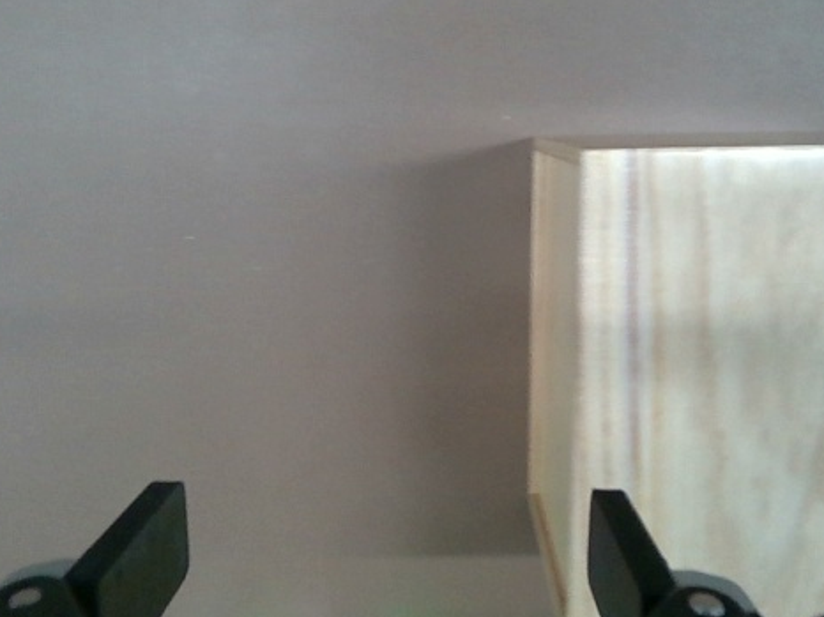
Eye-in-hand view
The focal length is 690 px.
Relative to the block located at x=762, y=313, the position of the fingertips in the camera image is lower.
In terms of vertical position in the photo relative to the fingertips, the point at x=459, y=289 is further up.
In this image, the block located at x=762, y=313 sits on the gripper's right.
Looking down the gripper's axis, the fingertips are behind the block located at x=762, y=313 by 24.7 cm.
